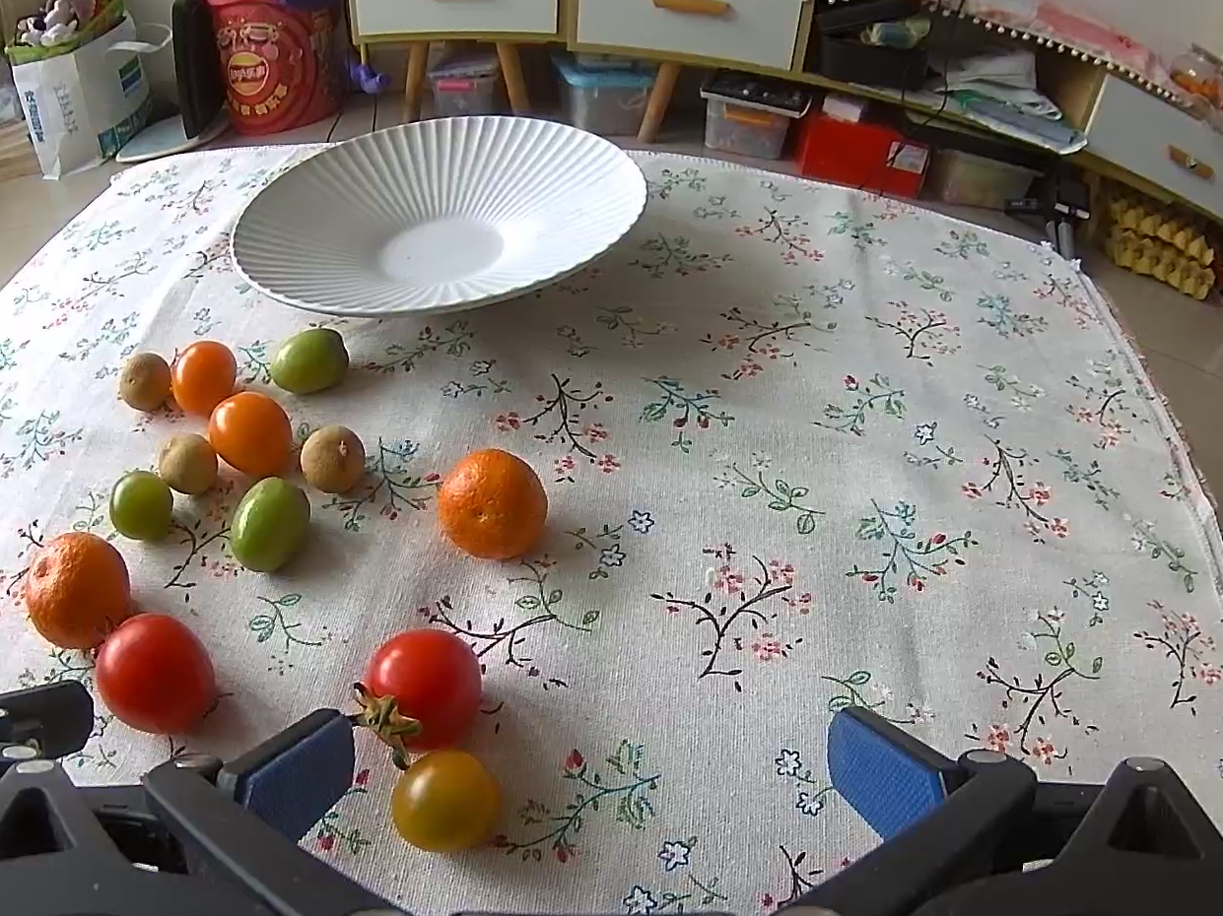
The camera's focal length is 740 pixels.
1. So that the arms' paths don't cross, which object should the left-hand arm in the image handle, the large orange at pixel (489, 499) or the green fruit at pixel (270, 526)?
the green fruit
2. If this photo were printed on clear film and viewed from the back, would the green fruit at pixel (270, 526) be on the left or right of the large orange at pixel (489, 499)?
right
